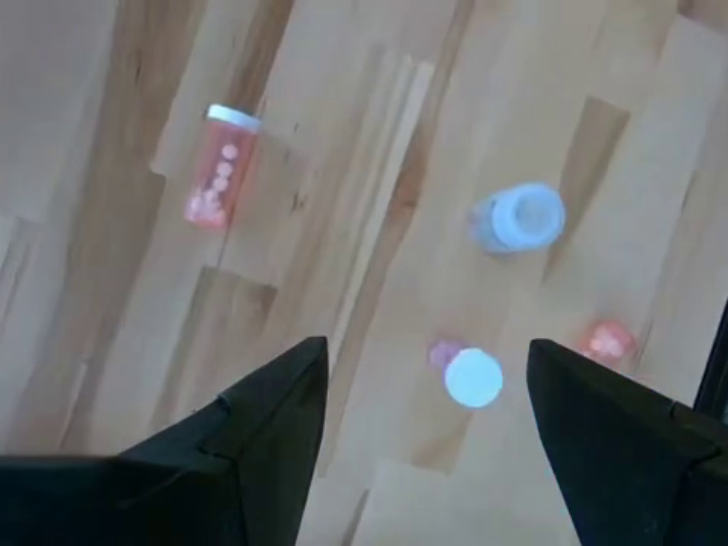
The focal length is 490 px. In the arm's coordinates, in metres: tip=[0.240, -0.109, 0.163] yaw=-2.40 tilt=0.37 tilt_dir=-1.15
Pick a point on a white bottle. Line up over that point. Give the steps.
White bottle: at (519, 217)
Going straight down, the gripper lands at: (373, 311)
Gap right in the image ≈ 0.064 m
Gap up in the image ≈ 0.048 m
Image right, in the arm's axes = (cos(yaw), sin(yaw)) = (cos(-2.40), sin(-2.40)) = (-0.737, -0.675)
Image up, in the arm's axes = (-sin(yaw), cos(yaw)) = (0.675, -0.737)
Move = gap right * image right + gap up * image up = 0.064 * (-0.737, -0.675) + 0.048 * (0.675, -0.737) = (-0.015, -0.079) m
Goal = tip + move = (0.240, -0.109) + (-0.015, -0.079) = (0.225, -0.188) m
Length of the move = sqrt((-0.015)^2 + (-0.079)^2) = 0.080 m
Lined up already (within 0.02 m)? 0.080 >= 0.02, so no
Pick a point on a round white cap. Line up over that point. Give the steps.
Round white cap: at (472, 373)
Going straight down, the gripper lands at: (373, 311)
Gap right in the image ≈ 0.042 m
Gap up in the image ≈ -0.026 m
Image right, in the arm's axes = (cos(yaw), sin(yaw)) = (cos(-2.40), sin(-2.40)) = (-0.737, -0.675)
Image up, in the arm's axes = (-sin(yaw), cos(yaw)) = (0.675, -0.737)
Move = gap right * image right + gap up * image up = 0.042 * (-0.737, -0.675) + (-0.026) * (0.675, -0.737) = (-0.049, -0.009) m
Goal = tip + move = (0.240, -0.109) + (-0.049, -0.009) = (0.191, -0.118) m
Length of the move = sqrt((-0.049)^2 + (-0.009)^2) = 0.050 m
Lined up already (within 0.02 m)? 0.050 >= 0.02, so no
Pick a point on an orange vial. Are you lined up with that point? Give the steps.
Orange vial: at (232, 128)
Going straight down, the gripper lands at: (373, 311)
Gap right in the image ≈ -0.077 m
Gap up in the image ≈ 0.100 m
Image right, in the arm's axes = (cos(yaw), sin(yaw)) = (cos(-2.40), sin(-2.40)) = (-0.737, -0.675)
Image up, in the arm's axes = (-sin(yaw), cos(yaw)) = (0.675, -0.737)
Move = gap right * image right + gap up * image up = -0.077 * (-0.737, -0.675) + 0.100 * (0.675, -0.737) = (0.124, -0.022) m
Goal = tip + move = (0.240, -0.109) + (0.124, -0.022) = (0.364, -0.131) m
Length of the move = sqrt(0.124^2 + (-0.022)^2) = 0.126 m
Lined up (within 0.02 m)? 0.126 >= 0.02, so no
